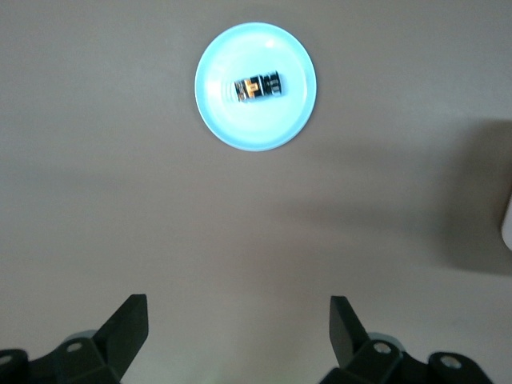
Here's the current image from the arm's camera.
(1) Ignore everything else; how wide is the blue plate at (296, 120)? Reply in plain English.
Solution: It's about 187 mm across.
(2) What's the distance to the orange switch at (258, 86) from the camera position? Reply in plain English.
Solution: Its depth is about 455 mm.
